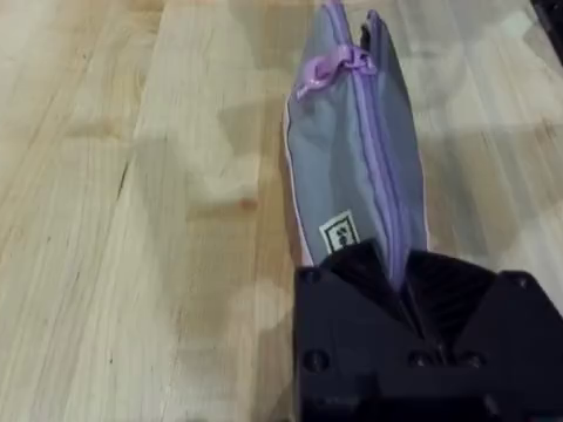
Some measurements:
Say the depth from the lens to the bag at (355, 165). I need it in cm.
20.4 centimetres.
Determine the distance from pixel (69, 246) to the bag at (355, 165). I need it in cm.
17.9 centimetres.
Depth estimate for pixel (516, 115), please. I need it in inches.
14.2 inches.
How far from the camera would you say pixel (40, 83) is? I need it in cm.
32.1 centimetres.
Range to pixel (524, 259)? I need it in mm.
292 millimetres.
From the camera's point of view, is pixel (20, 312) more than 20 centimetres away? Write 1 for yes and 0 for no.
1
